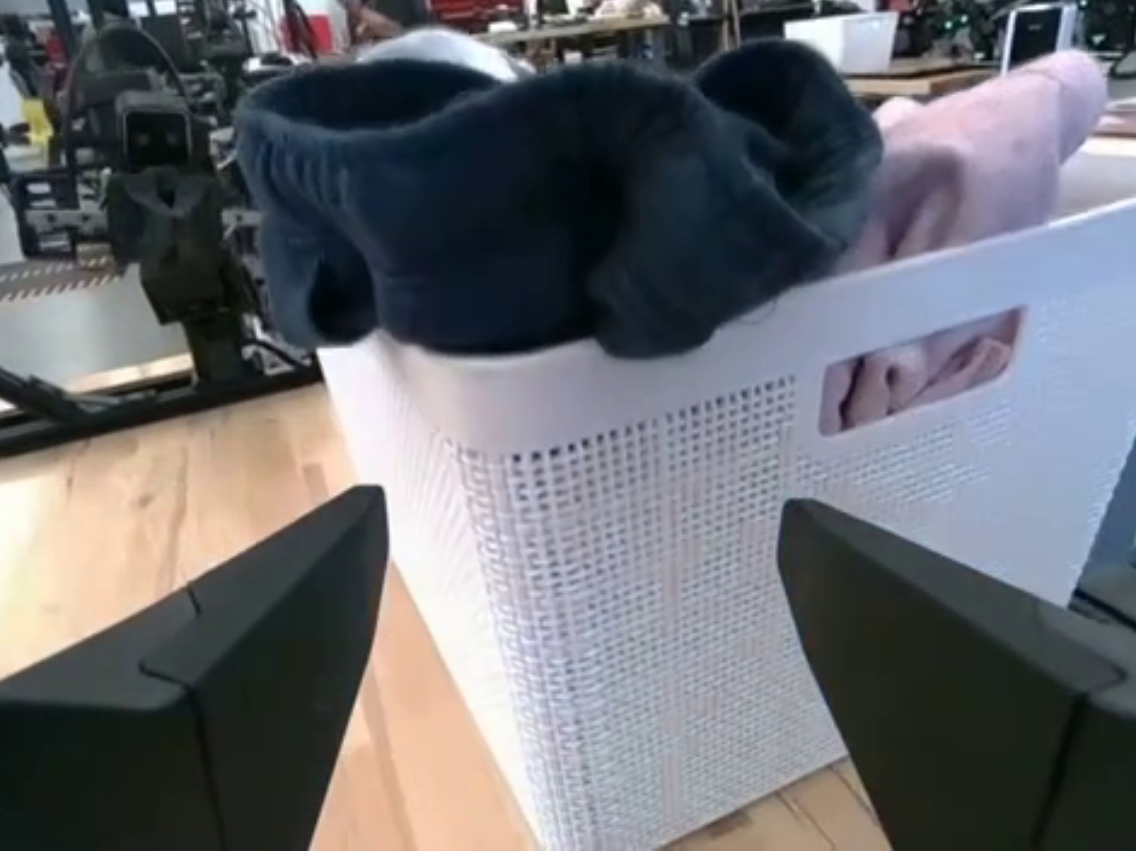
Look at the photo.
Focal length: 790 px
Prompt: Across, is the black garment at <607, 199> bigger than 3.5 cm? (yes/no)
Response: Yes.

Prompt: Which one is farther, camera-wise: the black garment at <607, 199> or the white perforated plastic bin at <590, 475>? Tell me briefly.
Response: Farther: the white perforated plastic bin

Prompt: Tell me how far it is between the black garment at <607, 199> and the white perforated plastic bin at <590, 475>. Tell me briefly.
Response: Roughly 7.1 cm in a straight line.

Prompt: In the real world, how long is the black garment at <607, 199>? Tell me briefly.
Response: Roughly 14.9 cm at its longest.

